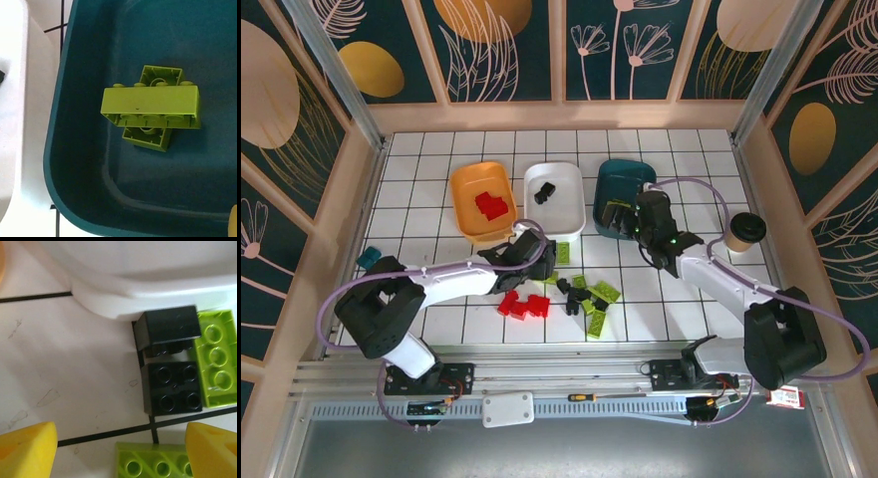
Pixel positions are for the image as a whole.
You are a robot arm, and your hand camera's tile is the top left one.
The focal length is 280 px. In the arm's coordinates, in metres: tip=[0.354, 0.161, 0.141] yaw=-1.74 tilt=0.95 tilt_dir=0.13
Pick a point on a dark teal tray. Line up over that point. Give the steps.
Dark teal tray: at (83, 53)
Where the gripper would land: (158, 231)
Error right in the picture ≈ -0.052 m
Error up in the picture ≈ 0.140 m
Picture right, in the arm's axes = (cos(yaw), sin(yaw)) = (cos(-1.74), sin(-1.74)) = (-0.168, -0.986)
Picture up, in the arm's axes = (-sin(yaw), cos(yaw)) = (0.986, -0.168)
Move = error right × picture right + error up × picture up = -0.052 × (-0.168, -0.986) + 0.140 × (0.986, -0.168) = (0.147, 0.028) m
New position = tip + move = (0.354, 0.161) + (0.147, 0.028) = (0.501, 0.189) m
Length of the move = √(0.147² + 0.028²) = 0.150 m
Already lined up (within 0.02 m)? 0.150 ≥ 0.02, so no
